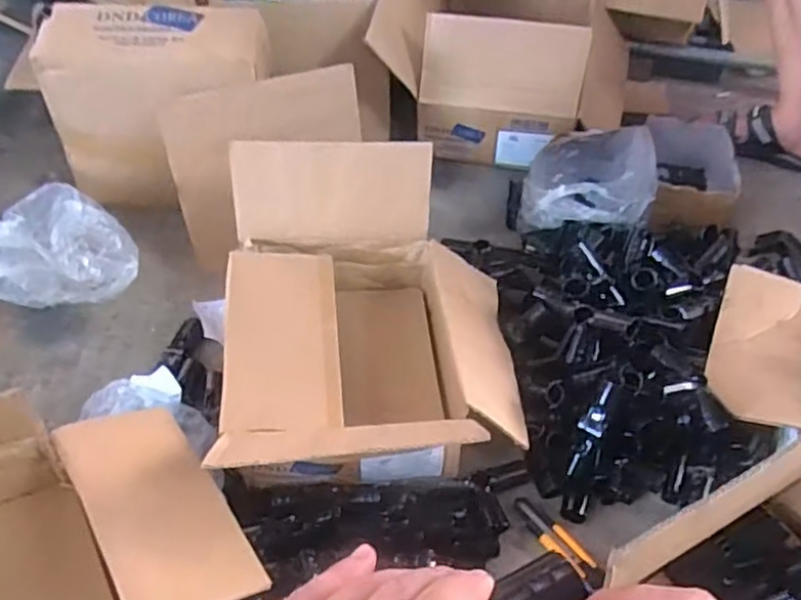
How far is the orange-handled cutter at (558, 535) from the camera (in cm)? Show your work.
Edge pixels: (513, 501), (601, 580)
True size parallel to the image plane ≈ 14.2 cm
Size in pixels = √((601 - 513)² + (580 - 501)²) = 118 px
Focal length ≈ 690 px
Depth = focal length · true size / size in pixels = 690 · 14.2 / 118 = 83.0 cm
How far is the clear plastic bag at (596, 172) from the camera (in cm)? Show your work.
Edge pixels: (522, 181), (658, 180)
True size parallel to the image plane ≈ 22.0 cm
Size in pixels = √((658 - 522)² + (181 - 180)²) = 136 px
Depth = focal length · true size / size in pixels = 690 · 22.0 / 136 = 111.6 cm
